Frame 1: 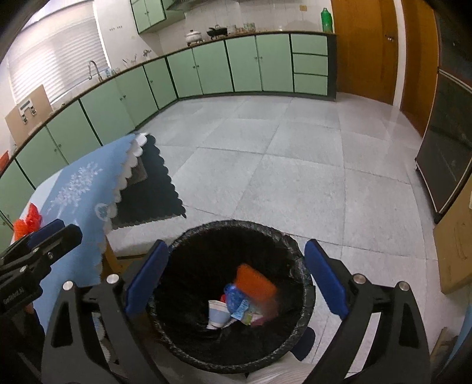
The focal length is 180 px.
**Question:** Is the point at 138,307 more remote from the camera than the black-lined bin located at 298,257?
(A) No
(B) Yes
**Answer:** (A) No

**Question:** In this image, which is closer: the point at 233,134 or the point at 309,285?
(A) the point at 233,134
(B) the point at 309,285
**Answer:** (B) the point at 309,285

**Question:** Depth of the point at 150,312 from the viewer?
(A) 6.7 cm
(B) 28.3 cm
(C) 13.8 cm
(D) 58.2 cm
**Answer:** (B) 28.3 cm

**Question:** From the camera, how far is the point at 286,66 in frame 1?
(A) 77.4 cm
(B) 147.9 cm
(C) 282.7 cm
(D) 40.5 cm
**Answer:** (B) 147.9 cm

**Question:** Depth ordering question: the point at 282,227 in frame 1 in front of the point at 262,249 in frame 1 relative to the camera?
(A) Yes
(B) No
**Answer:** (B) No

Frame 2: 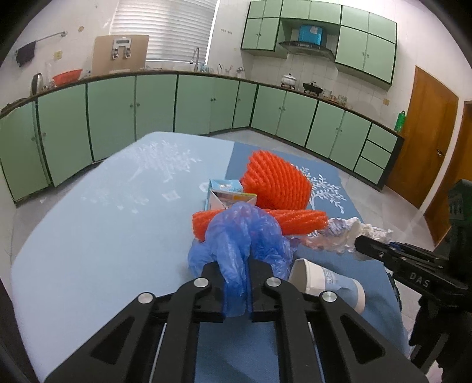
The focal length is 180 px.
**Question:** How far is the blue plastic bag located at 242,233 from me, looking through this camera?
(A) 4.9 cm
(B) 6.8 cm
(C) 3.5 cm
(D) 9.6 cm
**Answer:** (D) 9.6 cm

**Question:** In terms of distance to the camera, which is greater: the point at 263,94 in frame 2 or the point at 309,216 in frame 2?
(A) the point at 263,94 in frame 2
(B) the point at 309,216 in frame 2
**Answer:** (A) the point at 263,94 in frame 2

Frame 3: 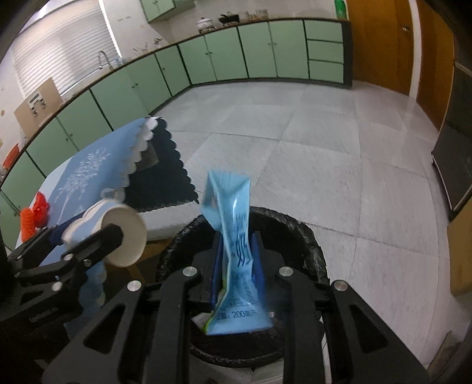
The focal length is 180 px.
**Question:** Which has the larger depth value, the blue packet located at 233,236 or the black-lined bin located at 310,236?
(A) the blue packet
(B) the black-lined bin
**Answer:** (B) the black-lined bin

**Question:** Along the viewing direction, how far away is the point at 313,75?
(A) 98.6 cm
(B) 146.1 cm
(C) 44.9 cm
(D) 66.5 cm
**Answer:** (B) 146.1 cm

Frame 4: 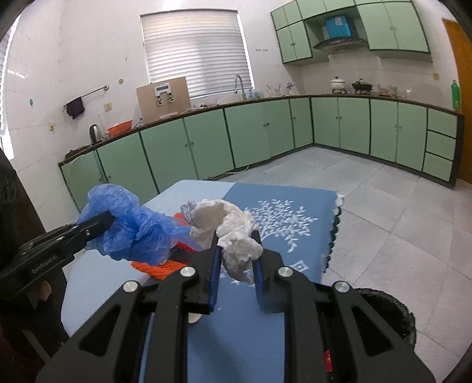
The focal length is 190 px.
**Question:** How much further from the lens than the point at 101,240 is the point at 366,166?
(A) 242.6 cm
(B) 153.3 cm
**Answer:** (B) 153.3 cm

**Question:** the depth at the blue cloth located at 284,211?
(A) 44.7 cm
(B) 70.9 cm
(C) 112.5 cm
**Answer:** (A) 44.7 cm

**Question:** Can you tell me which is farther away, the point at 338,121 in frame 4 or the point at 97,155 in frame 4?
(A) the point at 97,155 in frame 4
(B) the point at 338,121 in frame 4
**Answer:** (B) the point at 338,121 in frame 4

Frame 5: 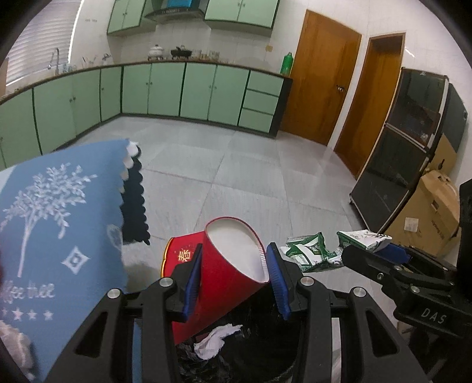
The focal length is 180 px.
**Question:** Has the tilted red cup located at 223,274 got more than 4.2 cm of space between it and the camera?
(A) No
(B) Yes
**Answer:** (B) Yes

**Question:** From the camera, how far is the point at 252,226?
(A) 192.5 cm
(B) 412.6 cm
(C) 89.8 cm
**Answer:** (C) 89.8 cm

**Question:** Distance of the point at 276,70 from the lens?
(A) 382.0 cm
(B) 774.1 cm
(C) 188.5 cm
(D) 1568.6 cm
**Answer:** (C) 188.5 cm

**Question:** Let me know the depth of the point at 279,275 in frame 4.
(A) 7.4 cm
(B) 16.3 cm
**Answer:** (A) 7.4 cm

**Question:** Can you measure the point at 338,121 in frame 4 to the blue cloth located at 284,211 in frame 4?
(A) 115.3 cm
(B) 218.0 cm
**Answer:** (B) 218.0 cm

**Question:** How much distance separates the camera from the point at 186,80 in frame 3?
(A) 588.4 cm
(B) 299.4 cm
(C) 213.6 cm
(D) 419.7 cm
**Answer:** (C) 213.6 cm

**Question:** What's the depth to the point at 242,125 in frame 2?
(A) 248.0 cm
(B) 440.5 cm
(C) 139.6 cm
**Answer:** (A) 248.0 cm

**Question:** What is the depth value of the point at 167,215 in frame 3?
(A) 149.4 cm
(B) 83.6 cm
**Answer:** (B) 83.6 cm

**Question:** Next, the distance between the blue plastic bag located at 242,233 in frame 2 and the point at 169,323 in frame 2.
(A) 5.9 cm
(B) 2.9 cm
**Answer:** (A) 5.9 cm

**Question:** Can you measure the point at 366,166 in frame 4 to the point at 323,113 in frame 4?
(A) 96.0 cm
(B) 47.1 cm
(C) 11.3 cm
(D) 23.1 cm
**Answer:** (A) 96.0 cm

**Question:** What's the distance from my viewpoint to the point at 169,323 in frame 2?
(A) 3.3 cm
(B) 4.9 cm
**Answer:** (B) 4.9 cm

